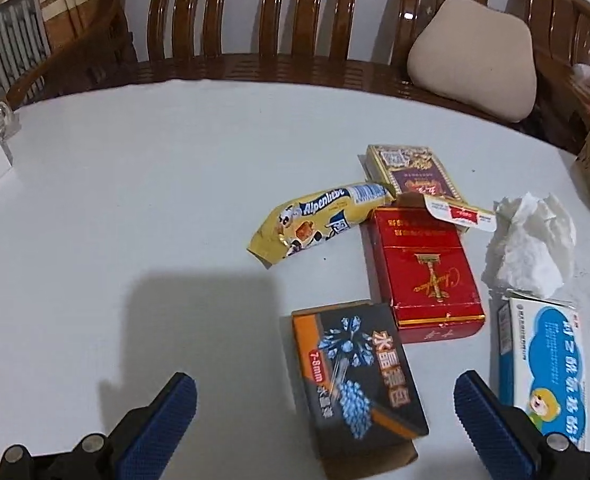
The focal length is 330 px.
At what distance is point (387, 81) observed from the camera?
93.0cm

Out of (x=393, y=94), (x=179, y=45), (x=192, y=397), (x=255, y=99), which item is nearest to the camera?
(x=192, y=397)

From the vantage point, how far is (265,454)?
5.34 inches

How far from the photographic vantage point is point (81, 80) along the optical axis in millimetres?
965

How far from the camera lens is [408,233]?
0.194 meters

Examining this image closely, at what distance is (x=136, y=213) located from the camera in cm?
24.0

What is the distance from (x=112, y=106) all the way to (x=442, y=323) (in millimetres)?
455

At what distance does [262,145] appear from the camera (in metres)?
0.290

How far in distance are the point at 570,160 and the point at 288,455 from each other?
1.557 ft

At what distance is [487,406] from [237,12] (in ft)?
4.419

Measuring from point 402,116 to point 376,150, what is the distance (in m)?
0.115

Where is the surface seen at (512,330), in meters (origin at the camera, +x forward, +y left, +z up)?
(0.156, -0.129, -0.050)

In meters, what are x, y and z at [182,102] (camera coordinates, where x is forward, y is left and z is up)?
(0.356, 0.138, 0.170)

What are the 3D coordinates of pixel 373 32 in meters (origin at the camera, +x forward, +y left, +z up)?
(1.005, -0.264, 0.780)

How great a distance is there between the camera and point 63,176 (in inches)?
11.08

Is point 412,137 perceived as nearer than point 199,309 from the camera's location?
No

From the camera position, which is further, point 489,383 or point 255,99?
point 255,99

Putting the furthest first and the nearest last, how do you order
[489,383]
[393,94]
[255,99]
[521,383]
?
[393,94] → [255,99] → [489,383] → [521,383]

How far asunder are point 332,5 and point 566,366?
1186mm

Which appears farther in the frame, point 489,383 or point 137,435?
point 489,383

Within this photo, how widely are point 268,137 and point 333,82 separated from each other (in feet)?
2.415

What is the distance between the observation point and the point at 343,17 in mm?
914

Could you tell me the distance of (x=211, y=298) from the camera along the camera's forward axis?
192 millimetres
